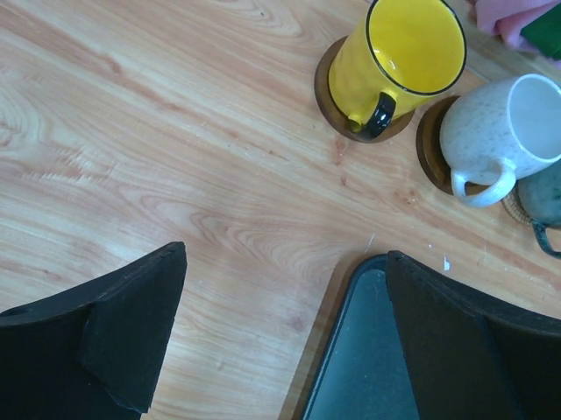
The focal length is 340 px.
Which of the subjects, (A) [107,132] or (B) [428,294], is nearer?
(B) [428,294]

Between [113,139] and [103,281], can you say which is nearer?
[103,281]

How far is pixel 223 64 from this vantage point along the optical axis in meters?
0.31

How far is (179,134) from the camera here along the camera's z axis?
0.965 feet

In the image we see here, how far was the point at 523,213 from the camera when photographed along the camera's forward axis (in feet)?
1.27

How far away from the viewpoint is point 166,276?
126 mm

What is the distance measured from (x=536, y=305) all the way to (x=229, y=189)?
14.70 inches

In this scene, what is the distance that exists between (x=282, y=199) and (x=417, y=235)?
0.488ft

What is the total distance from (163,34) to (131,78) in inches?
1.96

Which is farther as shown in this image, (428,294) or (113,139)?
(113,139)

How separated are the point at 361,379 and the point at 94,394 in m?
0.29

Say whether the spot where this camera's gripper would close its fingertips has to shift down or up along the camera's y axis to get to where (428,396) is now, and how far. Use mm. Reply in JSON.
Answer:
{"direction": "down", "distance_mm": 38}

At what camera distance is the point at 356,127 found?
0.31 metres

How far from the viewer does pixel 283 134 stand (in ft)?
1.05

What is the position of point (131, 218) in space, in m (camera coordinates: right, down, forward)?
(-0.126, 0.004, 0.278)

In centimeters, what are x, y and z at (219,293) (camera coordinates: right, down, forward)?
(-5.7, 6.9, 29.3)

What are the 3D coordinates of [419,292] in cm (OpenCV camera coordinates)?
(4.4, 2.6, 11.2)

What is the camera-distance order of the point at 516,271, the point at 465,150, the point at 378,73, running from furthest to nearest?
the point at 516,271 → the point at 465,150 → the point at 378,73

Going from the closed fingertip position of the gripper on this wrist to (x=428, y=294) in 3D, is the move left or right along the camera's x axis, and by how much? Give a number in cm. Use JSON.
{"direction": "right", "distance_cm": 4.4}

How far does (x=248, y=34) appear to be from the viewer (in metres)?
0.32

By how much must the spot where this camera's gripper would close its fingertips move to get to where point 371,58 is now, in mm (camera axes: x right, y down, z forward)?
(63, -131, 98)

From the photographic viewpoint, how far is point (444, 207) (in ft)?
1.20

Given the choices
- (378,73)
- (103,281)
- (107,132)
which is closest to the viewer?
(103,281)

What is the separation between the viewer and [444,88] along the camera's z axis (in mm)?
260

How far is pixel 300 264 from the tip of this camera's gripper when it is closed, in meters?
0.17

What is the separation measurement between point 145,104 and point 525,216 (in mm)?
417

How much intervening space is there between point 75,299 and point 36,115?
250 millimetres
